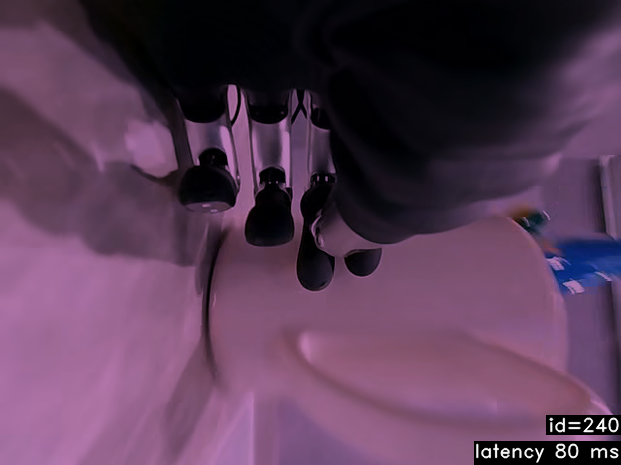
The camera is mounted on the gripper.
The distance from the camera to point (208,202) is 11.9 centimeters.
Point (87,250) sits 7.7 centimeters from the camera.
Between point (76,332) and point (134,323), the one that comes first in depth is point (76,332).
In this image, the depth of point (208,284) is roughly 16.6 centimeters.
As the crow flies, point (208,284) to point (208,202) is 6.3 centimeters.
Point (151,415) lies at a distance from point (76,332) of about 5.5 centimeters.
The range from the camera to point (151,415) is 11.2 centimeters.
